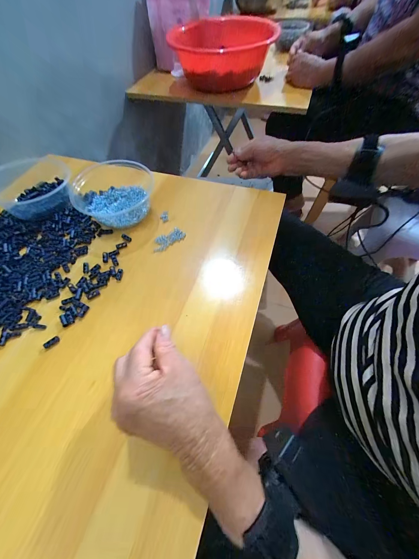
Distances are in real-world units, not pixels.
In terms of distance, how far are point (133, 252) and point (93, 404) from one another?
227mm

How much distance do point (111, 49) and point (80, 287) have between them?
42.56 inches

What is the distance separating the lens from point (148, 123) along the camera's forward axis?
1.100m

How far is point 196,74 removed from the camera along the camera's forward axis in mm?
656

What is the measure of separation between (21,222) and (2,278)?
0.118 m

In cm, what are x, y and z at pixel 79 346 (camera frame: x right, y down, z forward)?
(-17.4, 9.0, 28.6)

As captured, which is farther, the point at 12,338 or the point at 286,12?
the point at 286,12

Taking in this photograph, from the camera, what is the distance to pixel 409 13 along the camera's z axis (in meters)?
0.480

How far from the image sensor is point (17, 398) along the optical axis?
0.837 feet

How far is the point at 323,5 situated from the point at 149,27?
3.255 feet

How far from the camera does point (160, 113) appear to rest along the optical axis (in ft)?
3.265

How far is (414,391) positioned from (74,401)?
34.9cm

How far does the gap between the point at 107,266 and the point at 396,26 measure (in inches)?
32.59

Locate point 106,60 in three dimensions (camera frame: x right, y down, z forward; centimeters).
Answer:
(-43.4, -92.3, 89.7)

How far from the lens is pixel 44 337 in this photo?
0.292 meters

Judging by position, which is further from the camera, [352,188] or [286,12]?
[286,12]

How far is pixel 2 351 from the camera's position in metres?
0.287

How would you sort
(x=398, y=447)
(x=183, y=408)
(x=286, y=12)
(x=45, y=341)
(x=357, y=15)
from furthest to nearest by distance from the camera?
(x=286, y=12)
(x=357, y=15)
(x=45, y=341)
(x=398, y=447)
(x=183, y=408)

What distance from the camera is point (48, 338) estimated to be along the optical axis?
29.2 centimetres

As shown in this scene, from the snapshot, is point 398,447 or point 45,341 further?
point 45,341

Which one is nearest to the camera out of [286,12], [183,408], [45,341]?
[183,408]

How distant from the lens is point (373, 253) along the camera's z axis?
659 mm

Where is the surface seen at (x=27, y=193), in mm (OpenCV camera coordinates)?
(-362, -172, 423)
